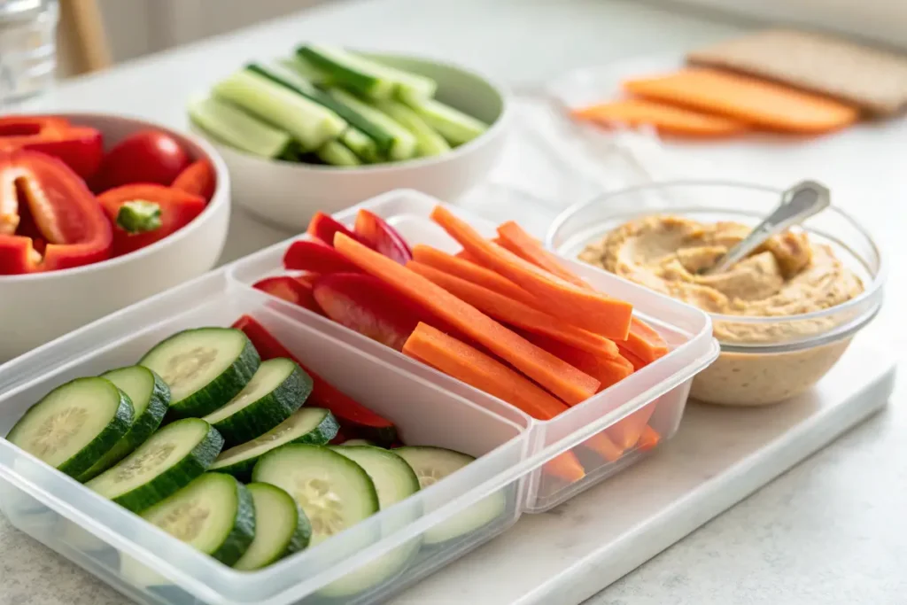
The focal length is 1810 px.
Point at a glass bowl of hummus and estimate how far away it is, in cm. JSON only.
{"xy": [752, 295], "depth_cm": 63.2}
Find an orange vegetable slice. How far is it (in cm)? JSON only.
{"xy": [474, 324], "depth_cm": 57.5}
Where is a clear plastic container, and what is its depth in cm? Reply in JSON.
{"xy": [583, 415], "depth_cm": 55.0}
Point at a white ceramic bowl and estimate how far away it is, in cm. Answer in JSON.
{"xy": [367, 182], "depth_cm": 71.2}
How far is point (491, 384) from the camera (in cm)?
56.2
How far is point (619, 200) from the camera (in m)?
0.693
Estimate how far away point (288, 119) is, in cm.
73.6
